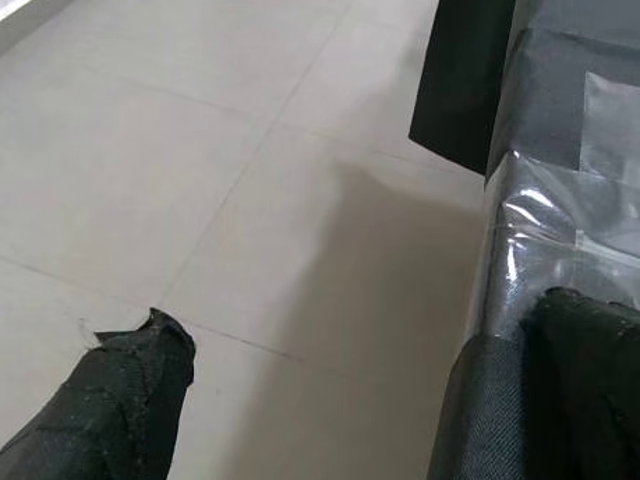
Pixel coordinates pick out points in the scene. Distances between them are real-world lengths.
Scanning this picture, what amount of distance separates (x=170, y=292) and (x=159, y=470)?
0.883 metres

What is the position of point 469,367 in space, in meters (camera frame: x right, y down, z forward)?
(0.030, 0.026, 0.115)

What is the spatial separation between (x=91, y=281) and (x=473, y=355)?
35.73 inches

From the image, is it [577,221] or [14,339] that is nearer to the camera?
[577,221]

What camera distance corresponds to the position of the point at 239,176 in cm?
108.7

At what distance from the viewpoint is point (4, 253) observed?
94.1cm

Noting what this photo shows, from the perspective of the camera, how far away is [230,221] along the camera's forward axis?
101.7cm

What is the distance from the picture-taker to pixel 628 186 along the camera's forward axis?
0.141 meters

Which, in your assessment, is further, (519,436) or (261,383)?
(261,383)

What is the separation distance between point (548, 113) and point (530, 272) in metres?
0.071

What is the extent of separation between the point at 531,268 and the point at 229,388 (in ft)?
2.591

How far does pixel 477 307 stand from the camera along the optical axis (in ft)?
0.417

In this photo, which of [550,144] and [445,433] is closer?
[445,433]

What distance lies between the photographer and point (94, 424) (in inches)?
2.59

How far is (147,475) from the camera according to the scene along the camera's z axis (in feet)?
0.246

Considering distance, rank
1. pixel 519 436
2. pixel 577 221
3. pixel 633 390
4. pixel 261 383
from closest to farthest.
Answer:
pixel 633 390 < pixel 519 436 < pixel 577 221 < pixel 261 383

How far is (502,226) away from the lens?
13.0 cm

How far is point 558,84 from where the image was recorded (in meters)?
0.183

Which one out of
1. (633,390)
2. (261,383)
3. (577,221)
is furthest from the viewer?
(261,383)

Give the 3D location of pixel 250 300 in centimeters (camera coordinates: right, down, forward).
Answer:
(-11.4, 10.0, 93.2)

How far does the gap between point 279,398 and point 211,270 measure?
247mm

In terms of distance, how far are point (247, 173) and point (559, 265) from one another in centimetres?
100.3

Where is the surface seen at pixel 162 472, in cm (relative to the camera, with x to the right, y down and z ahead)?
(-2.2, 3.3, 8.0)
